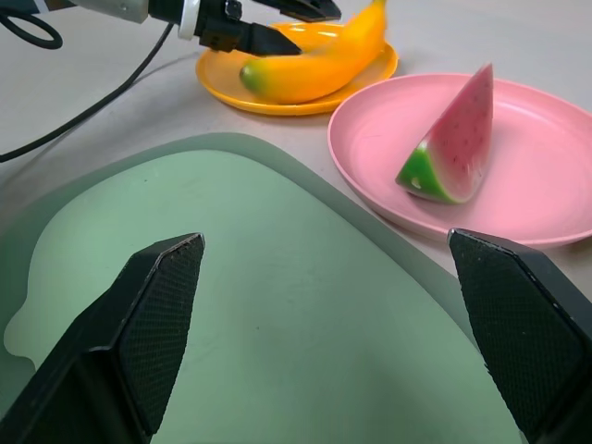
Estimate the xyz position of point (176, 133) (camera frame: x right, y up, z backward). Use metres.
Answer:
(-0.098, 0.075, -0.311)

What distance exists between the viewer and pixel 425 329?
177 millimetres

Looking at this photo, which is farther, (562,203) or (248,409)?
(562,203)

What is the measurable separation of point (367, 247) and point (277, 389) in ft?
0.309

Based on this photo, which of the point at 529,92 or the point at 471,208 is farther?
the point at 529,92

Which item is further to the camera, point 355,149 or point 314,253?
point 355,149

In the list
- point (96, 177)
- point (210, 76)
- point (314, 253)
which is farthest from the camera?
point (210, 76)

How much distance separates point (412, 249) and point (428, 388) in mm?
79

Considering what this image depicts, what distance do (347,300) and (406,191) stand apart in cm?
9.3

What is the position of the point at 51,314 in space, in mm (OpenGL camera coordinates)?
(-128, -50, -192)

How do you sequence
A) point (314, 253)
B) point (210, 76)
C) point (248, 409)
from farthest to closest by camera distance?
point (210, 76), point (314, 253), point (248, 409)

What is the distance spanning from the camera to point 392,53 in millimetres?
362

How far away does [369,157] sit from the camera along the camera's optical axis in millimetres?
269

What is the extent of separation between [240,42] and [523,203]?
0.854ft

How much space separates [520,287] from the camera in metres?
0.072

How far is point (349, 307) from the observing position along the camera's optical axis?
188 millimetres

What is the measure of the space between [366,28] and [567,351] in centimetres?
32.6

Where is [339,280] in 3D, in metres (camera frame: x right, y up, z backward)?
(0.027, -0.033, -0.200)

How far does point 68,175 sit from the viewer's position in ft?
0.925

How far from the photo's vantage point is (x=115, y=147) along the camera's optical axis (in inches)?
11.92

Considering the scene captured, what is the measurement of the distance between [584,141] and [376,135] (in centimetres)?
14.5

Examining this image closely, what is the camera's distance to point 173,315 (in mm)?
79

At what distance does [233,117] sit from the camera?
32.3cm
